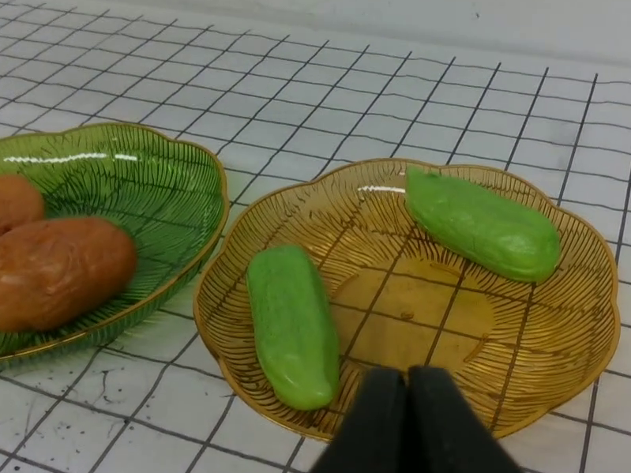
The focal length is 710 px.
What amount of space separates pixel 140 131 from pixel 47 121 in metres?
0.153

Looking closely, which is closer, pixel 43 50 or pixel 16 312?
pixel 16 312

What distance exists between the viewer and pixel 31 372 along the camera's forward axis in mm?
447

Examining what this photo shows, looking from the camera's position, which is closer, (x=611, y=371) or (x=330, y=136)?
(x=611, y=371)

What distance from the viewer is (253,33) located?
32.07 inches

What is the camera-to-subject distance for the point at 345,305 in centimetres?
46.6

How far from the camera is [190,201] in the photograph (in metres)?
0.550

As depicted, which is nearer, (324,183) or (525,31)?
(324,183)

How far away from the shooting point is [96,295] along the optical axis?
0.457 metres

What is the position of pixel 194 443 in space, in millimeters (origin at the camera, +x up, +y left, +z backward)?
(-112, 65, -396)

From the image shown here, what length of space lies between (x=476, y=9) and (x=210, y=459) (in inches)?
20.88

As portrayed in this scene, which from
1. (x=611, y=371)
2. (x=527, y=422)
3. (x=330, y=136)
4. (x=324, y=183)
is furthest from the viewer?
(x=330, y=136)

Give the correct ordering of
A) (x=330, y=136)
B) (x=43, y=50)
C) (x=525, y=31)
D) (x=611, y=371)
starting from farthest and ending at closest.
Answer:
(x=43, y=50) → (x=525, y=31) → (x=330, y=136) → (x=611, y=371)

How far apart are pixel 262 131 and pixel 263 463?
34.3 cm

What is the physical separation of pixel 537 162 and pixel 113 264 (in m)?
0.338

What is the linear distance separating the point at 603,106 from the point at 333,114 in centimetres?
24.8

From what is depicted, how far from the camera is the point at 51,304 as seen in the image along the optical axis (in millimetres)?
439

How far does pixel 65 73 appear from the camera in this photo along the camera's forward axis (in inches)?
30.16

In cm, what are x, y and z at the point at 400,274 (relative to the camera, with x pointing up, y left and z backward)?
(-2.6, -5.8, -48.5)

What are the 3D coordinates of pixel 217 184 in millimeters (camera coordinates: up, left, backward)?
(38, 70, -525)

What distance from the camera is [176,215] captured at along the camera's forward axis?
1.813 feet

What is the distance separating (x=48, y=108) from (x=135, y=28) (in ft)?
0.611

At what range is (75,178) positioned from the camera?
1.929 feet
